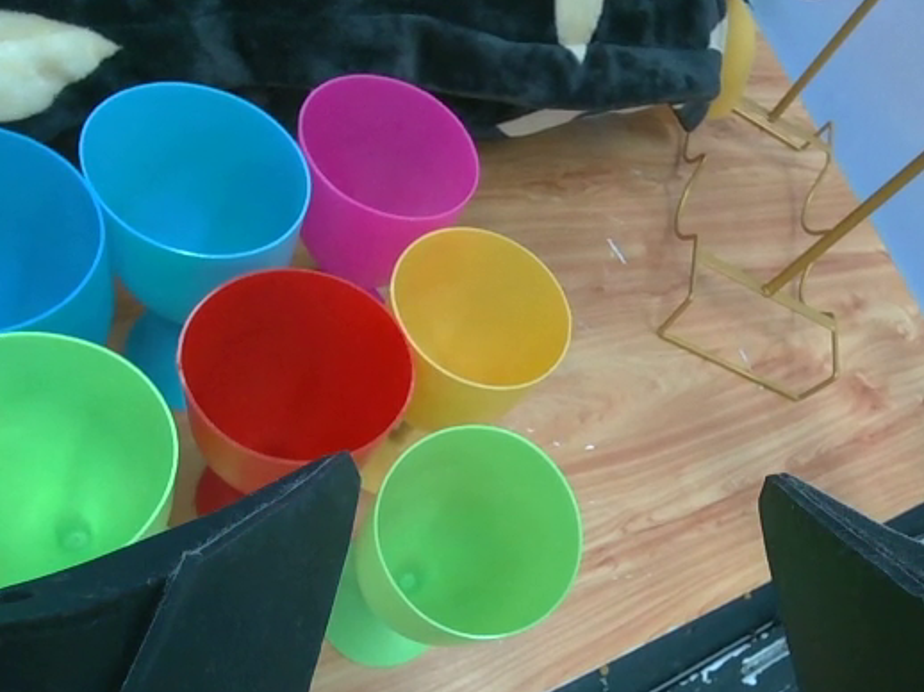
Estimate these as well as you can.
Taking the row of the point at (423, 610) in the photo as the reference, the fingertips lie above it.
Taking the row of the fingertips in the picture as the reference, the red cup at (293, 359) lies above it.
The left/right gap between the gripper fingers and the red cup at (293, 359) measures 12.3cm to the left.
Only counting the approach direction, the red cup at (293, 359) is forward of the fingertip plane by 13.0cm.
